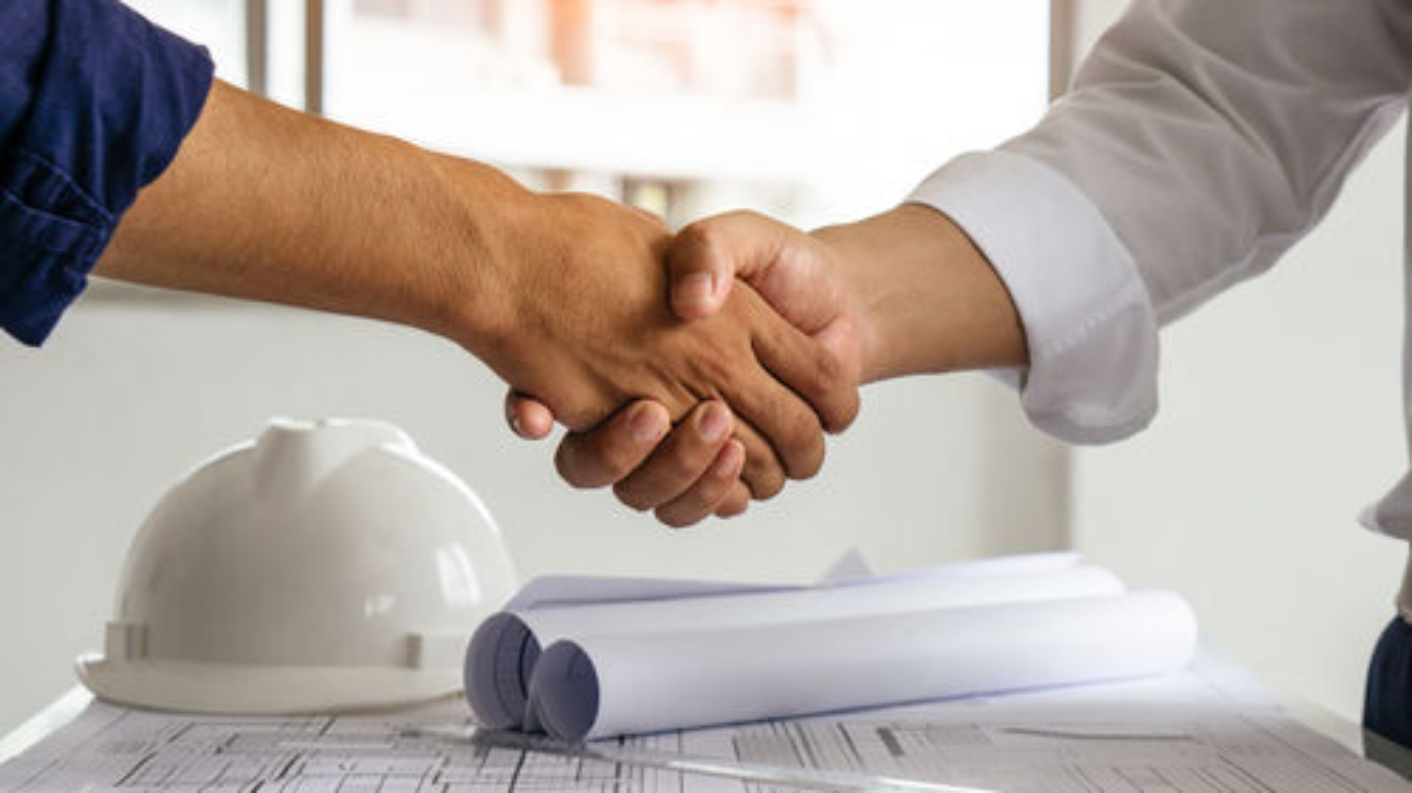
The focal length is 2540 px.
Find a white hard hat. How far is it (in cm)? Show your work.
Position in the image: (303, 579)
Edges: (77, 664), (495, 529)
Span in pixels = sqrt((495 - 77)^2 + (664 - 529)^2) = 439 px
Actual span ≈ 22.8 cm
Distance = focal length * actual span / span in pixels = 2540 * 22.8 / 439 = 131.9 cm
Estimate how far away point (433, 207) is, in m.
1.284
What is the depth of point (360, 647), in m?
1.311
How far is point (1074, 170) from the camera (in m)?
1.413
